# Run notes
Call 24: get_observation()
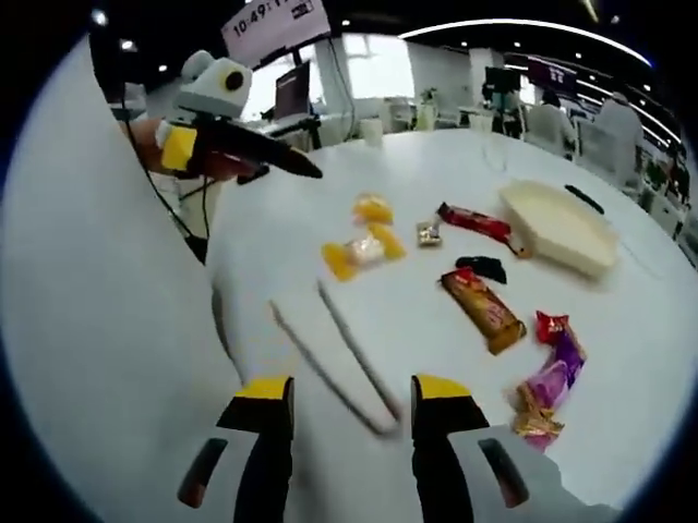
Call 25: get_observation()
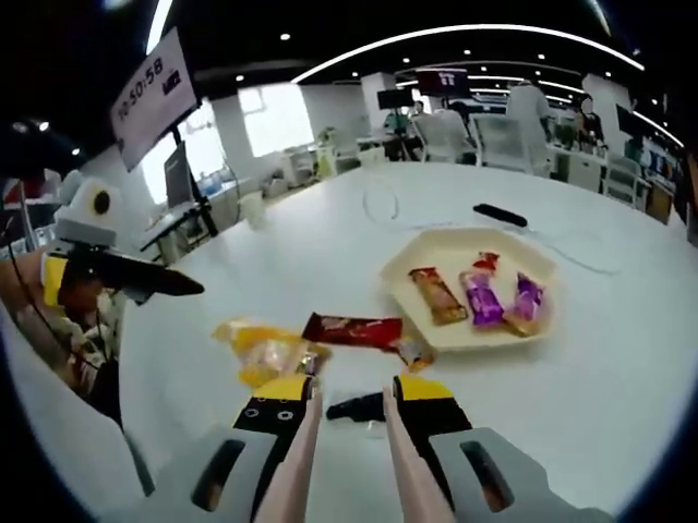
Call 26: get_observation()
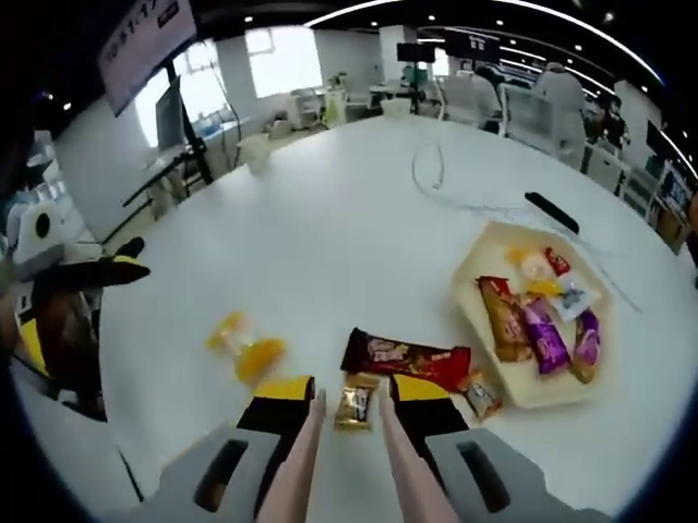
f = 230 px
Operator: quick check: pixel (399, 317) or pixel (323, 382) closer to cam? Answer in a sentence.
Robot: Pixel (323, 382) is nearer.
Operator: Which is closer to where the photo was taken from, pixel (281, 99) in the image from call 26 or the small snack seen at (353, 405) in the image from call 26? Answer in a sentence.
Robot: The closer one is the small snack seen at (353, 405) in the image from call 26.
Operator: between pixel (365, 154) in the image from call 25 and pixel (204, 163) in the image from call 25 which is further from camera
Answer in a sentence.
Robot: Pixel (204, 163) in the image from call 25 is the more distant one.
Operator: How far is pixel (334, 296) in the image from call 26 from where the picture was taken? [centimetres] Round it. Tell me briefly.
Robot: Estimated at 21 cm.
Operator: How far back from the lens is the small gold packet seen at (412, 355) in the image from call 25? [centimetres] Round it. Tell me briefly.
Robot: Looks like 18 cm.
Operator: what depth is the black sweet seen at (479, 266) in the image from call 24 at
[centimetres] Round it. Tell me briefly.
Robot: Looks like 19 cm.
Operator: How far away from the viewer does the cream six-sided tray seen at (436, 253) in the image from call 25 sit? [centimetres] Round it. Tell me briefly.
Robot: Depth: 30 cm.
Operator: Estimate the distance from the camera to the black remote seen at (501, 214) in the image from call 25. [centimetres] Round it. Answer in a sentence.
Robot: It's roughly 35 cm from the lens.
